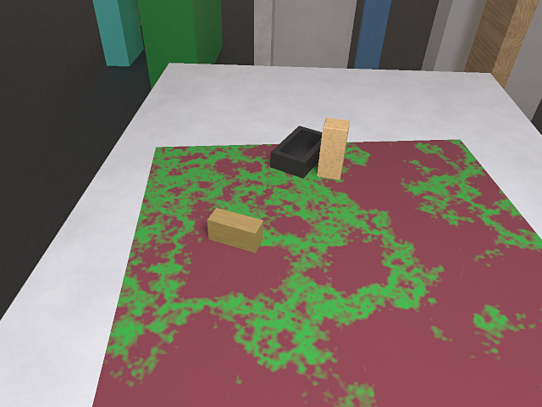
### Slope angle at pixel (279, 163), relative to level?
~90 deg

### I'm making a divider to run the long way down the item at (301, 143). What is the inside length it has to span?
~6.1 cm

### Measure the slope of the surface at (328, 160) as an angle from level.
~90 deg

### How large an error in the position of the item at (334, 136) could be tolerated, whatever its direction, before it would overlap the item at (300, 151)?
~0.6 cm

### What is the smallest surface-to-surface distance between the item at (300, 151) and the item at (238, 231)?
~11.6 cm

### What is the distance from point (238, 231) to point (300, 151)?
~18.2 cm

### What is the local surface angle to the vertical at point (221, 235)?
~0 deg

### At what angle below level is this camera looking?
~39 deg

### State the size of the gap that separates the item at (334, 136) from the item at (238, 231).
~12.7 cm

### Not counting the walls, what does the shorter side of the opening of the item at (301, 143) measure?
~3.2 cm

